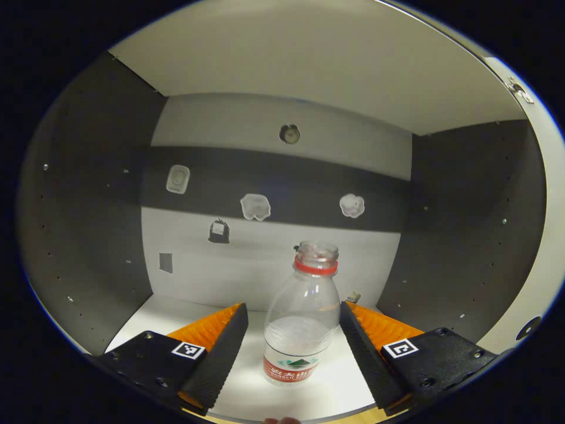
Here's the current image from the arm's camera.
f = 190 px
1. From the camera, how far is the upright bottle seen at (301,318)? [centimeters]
about 12.5 centimetres
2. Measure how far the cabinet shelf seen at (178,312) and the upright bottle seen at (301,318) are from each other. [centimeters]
about 27.5 centimetres
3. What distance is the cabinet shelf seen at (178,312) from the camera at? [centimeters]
about 26.3 centimetres
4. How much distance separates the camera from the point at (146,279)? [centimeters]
about 27.0 centimetres
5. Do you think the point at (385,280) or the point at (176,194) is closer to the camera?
the point at (176,194)
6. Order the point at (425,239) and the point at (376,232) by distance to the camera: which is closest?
the point at (425,239)
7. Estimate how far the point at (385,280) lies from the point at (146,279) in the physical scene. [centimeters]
about 48.8 centimetres
